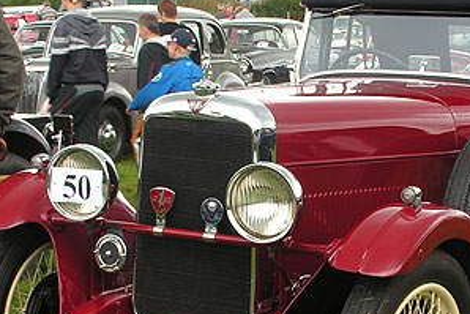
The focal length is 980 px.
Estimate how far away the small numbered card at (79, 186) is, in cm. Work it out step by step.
Endpoints: (48, 187), (103, 191)
Physical size ≈ 20.3 cm
Size in the image = √((103 - 48)² + (191 - 187)²) = 55 px
Depth = focal length × physical size / size in the image = 980 × 20.3 / 55 = 361.7 cm
